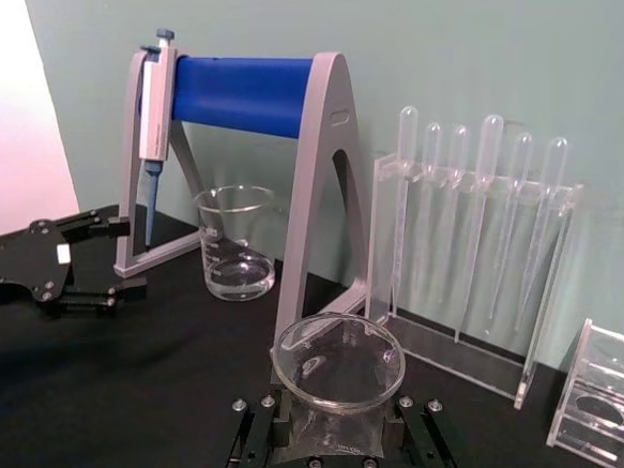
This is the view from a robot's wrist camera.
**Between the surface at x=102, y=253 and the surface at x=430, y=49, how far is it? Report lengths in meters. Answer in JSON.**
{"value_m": 0.518}

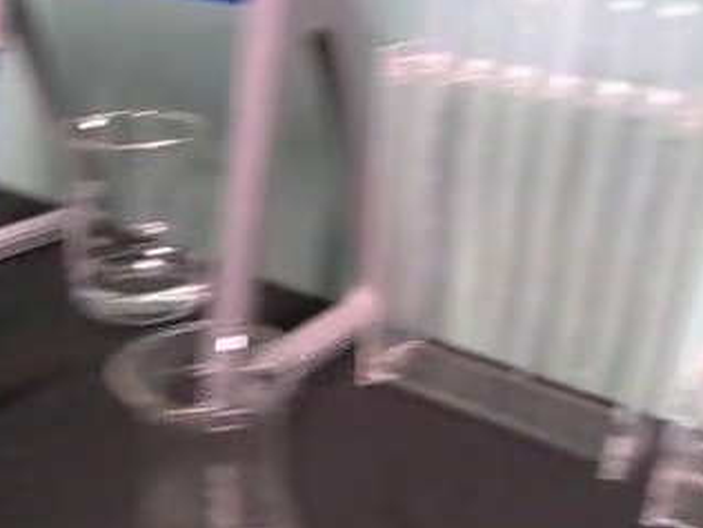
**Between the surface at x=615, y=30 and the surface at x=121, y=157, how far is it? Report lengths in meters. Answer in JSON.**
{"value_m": 0.279}

